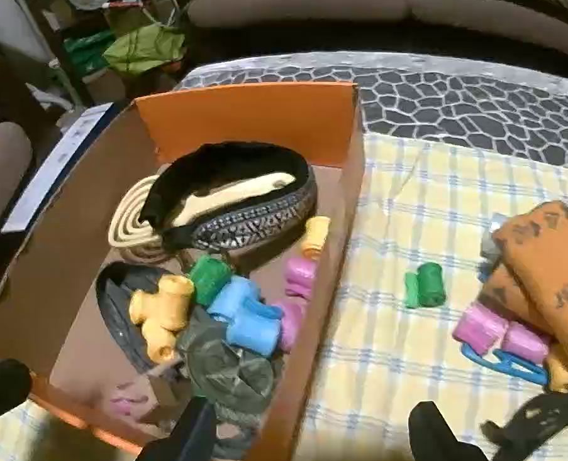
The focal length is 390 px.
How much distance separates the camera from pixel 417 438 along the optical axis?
93 millimetres

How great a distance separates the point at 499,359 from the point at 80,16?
1.793 m

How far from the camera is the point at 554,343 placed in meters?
0.204

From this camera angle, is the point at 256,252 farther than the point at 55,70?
No

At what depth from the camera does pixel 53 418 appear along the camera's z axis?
0.265 meters

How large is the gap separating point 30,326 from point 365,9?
3.063 feet

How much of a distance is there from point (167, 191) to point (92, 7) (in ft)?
4.859

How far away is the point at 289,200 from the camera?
28.2cm

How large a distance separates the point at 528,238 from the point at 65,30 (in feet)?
6.061

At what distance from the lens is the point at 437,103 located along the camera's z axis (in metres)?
0.415

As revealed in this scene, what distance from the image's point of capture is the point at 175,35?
1.134 metres

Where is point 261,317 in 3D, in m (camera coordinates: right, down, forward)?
(-0.014, 0.055, 0.241)

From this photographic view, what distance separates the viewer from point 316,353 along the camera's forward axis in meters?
0.254

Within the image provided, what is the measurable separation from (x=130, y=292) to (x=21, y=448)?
18.7 centimetres

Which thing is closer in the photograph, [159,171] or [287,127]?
[287,127]

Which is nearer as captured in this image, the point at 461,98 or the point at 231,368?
the point at 231,368

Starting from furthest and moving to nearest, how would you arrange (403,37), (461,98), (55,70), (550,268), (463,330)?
(55,70), (403,37), (461,98), (463,330), (550,268)

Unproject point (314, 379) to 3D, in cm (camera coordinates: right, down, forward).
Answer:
(2.0, 9.9, 24.3)

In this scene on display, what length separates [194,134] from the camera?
38.5cm

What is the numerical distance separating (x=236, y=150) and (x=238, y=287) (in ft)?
0.478

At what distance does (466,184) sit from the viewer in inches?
12.94

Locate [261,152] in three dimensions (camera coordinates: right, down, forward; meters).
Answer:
(-0.021, -0.073, 0.355)

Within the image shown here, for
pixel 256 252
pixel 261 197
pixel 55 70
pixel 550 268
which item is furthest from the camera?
pixel 55 70
